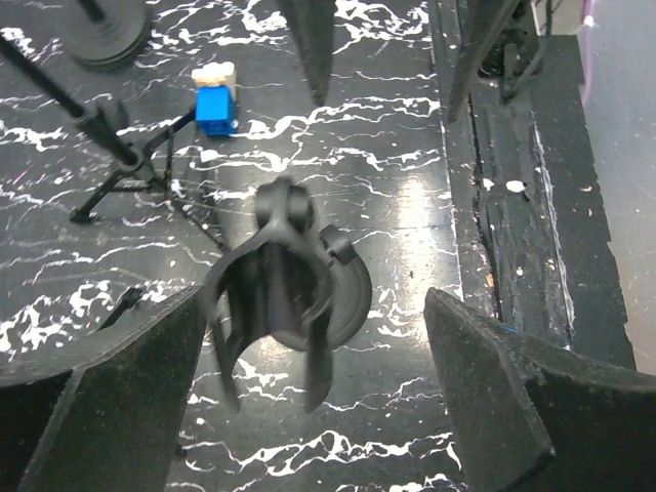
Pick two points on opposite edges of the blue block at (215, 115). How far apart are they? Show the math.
Physical span ≈ 4.9 cm
Edge pixels: (215, 87), (215, 135)
Apparent span = 135 - 87 = 48 px
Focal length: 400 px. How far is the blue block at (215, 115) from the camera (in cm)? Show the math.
Depth = focal length × physical span / apparent span = 400 × 4.9 / 48 = 40.8 cm
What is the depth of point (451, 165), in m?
0.427
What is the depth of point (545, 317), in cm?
39.0
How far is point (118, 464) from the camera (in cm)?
8.5
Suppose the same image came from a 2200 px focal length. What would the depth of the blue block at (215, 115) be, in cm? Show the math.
Depth = focal length × physical span / apparent span = 2200 × 4.9 / 48 = 224.6 cm
